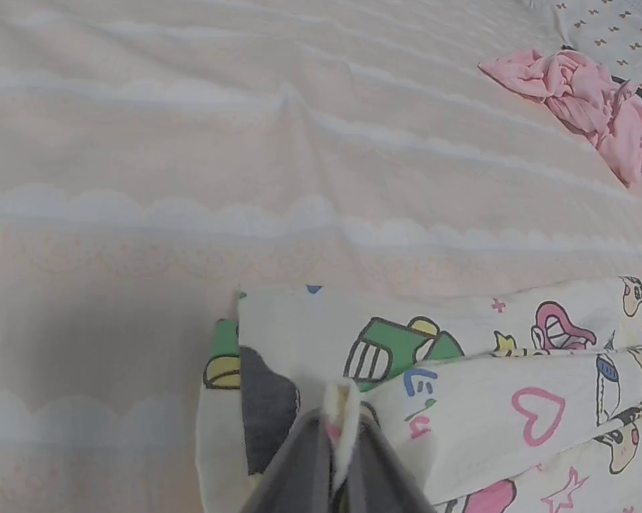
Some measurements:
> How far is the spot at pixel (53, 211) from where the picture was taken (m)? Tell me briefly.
The spot at pixel (53, 211) sits 0.115 metres from the camera.
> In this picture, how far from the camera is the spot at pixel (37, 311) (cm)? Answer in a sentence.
The spot at pixel (37, 311) appears at a camera distance of 9.7 centimetres.
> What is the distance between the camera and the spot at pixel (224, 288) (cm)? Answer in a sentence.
The spot at pixel (224, 288) is at a depth of 12.4 centimetres.
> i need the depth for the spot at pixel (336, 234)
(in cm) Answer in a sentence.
The estimated depth of the spot at pixel (336, 234) from the camera is 15.1 centimetres.
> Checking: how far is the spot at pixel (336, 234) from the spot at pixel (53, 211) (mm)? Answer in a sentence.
The distance separating the spot at pixel (336, 234) and the spot at pixel (53, 211) is roughly 117 millimetres.
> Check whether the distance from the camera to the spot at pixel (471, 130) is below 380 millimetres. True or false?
true
